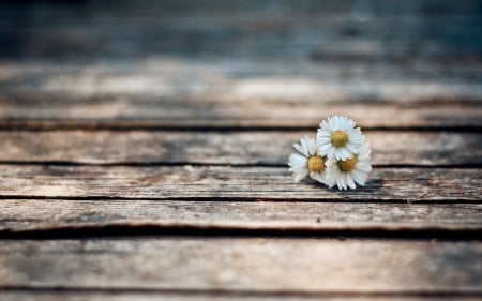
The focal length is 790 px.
Q1. Has the daisy flower at (349,169) got more than 74cm of space between it and the camera?
A) Yes
B) No
A1. B

Q2. From where this photo was taken, how far away is the white daisy at (307,161)?
A) 22.5cm
B) 40.0cm
C) 7.1cm
D) 12.6cm
A2. B

Q3. Find the distance between the spot at (140,196) and the camera.
A) 39.0cm
B) 83.6cm
A3. A

Q4. Is it the spot at (151,126) or the bunch of daisies at (333,155) that's closer to the camera?
A) the bunch of daisies at (333,155)
B) the spot at (151,126)
A4. A

Q5. Depth to the spot at (442,237), please.
A) 35.7cm
B) 17.1cm
C) 8.2cm
D) 74.5cm
A5. A

Q6. If I drew a straight line from the white daisy at (307,161) to the bunch of daisies at (333,155), how long would it be?
A6. 1.5cm

